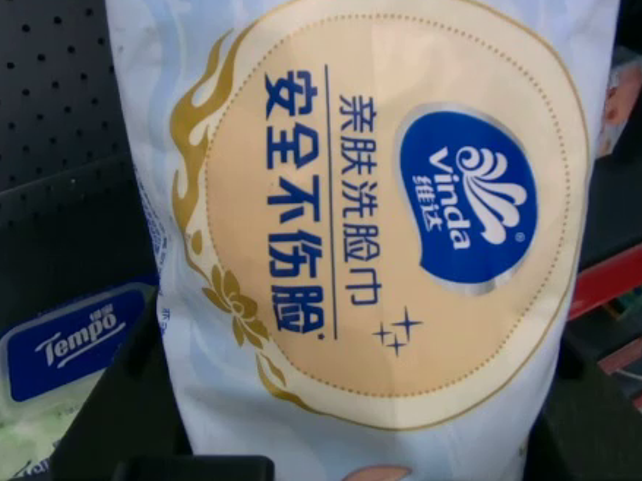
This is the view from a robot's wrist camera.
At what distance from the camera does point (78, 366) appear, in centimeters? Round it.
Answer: 29 cm
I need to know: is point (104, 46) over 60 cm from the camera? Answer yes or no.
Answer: No
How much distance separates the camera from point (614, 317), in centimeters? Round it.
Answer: 84 cm
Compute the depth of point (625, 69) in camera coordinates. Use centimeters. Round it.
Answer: 44 cm
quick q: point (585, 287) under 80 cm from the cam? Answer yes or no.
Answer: Yes
